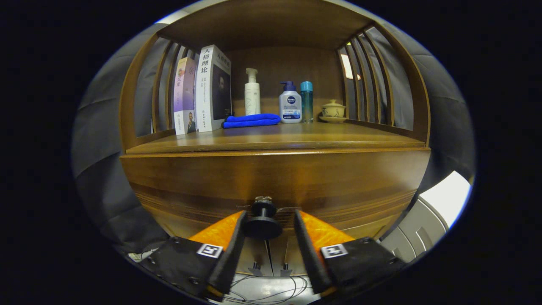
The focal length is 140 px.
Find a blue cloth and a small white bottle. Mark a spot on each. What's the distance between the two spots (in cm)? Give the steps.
Blue cloth: at (266, 119), depth ~ 31.4 cm
Small white bottle: at (290, 98), depth ~ 33.6 cm
Difference in the image plane ~ 10.1 cm
Depth difference = 33.6 - 31.4 = 2.2 cm
Distance = sqrt(difference in the image plane**2 + depth difference**2) = sqrt(10.1**2 + 2.2**2) = 10.3 cm
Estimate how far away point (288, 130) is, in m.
0.223
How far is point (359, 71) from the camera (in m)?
0.282
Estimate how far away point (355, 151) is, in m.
0.127
